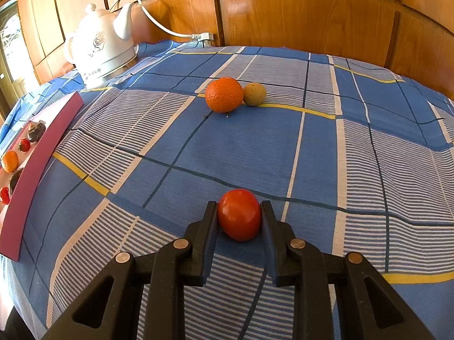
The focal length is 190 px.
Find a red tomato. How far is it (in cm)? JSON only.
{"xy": [239, 213], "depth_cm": 10.3}
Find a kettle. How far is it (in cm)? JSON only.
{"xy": [100, 46], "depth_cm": 26.9}
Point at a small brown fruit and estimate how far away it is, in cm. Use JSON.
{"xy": [253, 93], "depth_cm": 19.7}
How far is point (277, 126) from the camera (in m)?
0.18
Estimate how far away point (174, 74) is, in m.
0.28
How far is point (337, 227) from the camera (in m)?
0.11
